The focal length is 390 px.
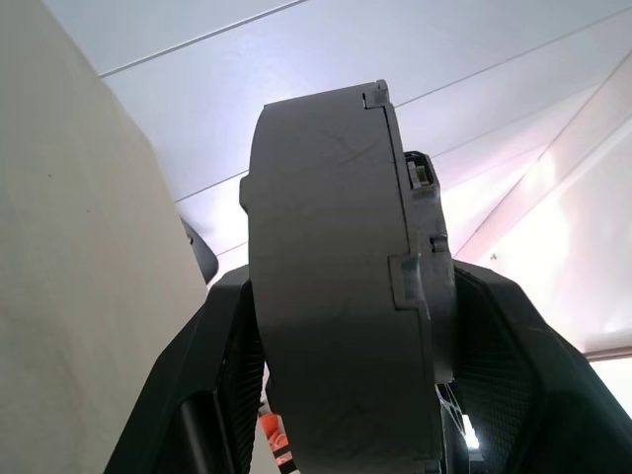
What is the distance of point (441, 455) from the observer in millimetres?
78

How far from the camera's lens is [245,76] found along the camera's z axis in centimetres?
74.2

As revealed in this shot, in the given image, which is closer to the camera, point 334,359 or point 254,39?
point 334,359

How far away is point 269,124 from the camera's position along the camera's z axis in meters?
0.09

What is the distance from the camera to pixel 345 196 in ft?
0.26

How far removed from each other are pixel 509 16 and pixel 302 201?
3.172 feet

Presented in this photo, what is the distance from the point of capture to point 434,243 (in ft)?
0.26

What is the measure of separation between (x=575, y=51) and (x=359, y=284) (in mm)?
1194

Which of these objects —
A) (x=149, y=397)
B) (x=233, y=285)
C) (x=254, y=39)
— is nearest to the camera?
(x=149, y=397)

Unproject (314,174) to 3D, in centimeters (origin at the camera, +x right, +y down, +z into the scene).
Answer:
(0.0, -1.4, 8.3)

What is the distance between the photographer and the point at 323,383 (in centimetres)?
7.6

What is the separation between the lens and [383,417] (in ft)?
0.25

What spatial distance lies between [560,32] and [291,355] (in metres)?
1.13

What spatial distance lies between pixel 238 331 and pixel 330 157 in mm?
41

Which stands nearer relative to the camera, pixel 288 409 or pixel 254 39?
pixel 288 409

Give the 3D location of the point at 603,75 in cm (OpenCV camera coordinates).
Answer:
(80.8, -46.2, 107.7)

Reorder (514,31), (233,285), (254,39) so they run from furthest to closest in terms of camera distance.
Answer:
(514,31) > (254,39) > (233,285)

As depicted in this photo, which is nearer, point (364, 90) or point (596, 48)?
point (364, 90)

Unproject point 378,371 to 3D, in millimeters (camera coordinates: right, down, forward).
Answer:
(12, 25, 74)

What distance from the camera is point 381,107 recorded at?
91 mm

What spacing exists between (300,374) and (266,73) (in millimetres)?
763

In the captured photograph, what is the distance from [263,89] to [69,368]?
0.68 meters

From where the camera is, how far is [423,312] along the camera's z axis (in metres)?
0.07
